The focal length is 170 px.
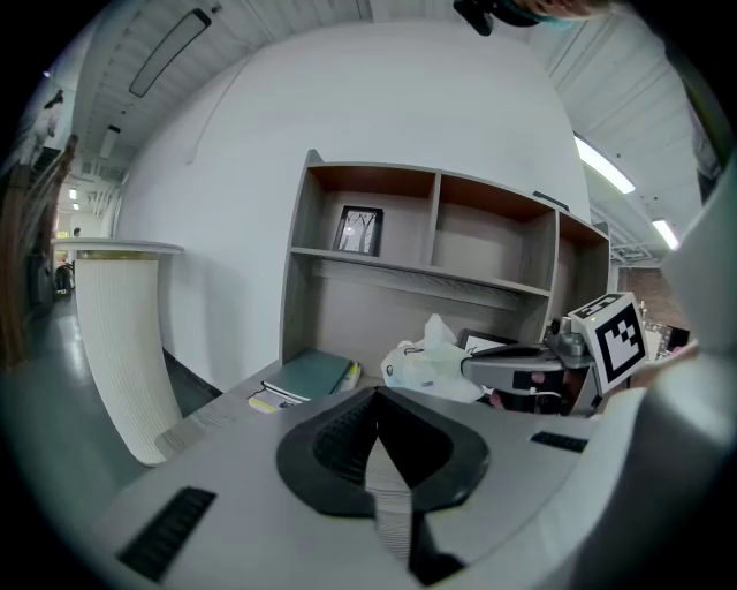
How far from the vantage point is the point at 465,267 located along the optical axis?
43.6 centimetres

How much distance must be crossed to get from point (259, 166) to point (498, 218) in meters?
0.848

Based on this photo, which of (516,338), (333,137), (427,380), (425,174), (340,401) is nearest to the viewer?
(340,401)

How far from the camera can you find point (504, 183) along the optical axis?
0.389 m

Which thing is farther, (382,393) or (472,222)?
(472,222)

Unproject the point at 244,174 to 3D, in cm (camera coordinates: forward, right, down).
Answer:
(52.6, -51.0, -49.7)

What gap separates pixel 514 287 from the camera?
30.3 cm

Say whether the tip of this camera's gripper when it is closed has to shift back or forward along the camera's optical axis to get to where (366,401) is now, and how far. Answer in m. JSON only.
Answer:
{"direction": "back", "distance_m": 0.019}

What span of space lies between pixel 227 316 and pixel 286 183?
1.850ft

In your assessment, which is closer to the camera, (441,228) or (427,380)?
(427,380)

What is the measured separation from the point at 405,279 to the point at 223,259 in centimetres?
70.7

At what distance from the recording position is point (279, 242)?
52.4cm

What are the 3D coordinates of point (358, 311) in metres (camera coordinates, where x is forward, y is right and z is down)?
(0.491, -0.034, 0.042)

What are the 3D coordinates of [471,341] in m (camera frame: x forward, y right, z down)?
(0.433, 0.278, 0.123)

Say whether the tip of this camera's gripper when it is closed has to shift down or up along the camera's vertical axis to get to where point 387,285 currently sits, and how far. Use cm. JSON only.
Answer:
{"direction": "up", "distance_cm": 8.5}

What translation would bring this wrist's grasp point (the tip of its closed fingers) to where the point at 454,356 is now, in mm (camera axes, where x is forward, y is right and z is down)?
(72, 88, 15)

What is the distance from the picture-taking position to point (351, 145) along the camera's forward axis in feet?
1.480

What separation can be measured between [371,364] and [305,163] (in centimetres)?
57.4

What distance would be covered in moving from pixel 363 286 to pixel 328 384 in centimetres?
26.8

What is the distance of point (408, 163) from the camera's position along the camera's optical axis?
1.414ft

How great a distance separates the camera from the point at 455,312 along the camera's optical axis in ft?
1.481

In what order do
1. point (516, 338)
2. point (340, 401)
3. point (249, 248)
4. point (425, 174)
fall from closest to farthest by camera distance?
point (340, 401)
point (425, 174)
point (516, 338)
point (249, 248)

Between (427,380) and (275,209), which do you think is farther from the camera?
(275,209)

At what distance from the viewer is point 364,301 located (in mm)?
485

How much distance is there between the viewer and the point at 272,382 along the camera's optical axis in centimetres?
33.3

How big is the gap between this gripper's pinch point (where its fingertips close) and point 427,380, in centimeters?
9.3

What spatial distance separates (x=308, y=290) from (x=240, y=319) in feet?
1.178
